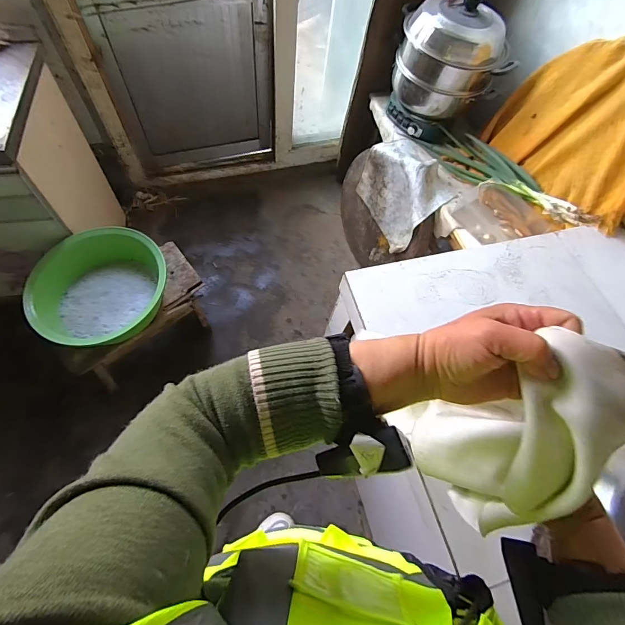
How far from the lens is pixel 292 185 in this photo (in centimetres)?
171.1

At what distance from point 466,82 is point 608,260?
26.37 inches

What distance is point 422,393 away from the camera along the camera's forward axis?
0.30 meters

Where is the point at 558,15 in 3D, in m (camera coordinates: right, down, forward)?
(0.714, -0.867, 0.988)

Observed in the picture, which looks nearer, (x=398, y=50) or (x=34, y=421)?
(x=398, y=50)

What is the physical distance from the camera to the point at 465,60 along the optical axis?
1.05 m

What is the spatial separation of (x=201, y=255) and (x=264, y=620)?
1.42m

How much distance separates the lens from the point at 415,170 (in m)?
1.16

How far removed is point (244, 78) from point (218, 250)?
0.70 meters

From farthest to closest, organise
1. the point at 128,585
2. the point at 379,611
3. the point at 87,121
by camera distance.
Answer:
the point at 87,121
the point at 379,611
the point at 128,585

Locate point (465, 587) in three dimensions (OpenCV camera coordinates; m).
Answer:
(0.129, 0.231, 0.342)

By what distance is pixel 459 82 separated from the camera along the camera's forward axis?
1097mm

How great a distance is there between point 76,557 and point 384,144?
4.616 feet

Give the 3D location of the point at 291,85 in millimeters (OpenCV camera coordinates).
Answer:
(-83, -885, 1297)

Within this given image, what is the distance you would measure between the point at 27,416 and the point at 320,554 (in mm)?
1384

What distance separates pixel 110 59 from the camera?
1.10 meters

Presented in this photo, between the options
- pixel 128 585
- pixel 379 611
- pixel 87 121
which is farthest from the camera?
pixel 87 121

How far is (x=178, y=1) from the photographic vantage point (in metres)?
1.01

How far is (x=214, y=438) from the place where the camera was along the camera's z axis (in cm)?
26.1

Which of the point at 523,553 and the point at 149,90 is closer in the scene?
the point at 523,553

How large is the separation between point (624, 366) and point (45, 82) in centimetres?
131.1

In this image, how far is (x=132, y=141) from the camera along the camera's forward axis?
1377mm

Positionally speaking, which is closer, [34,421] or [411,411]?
[411,411]
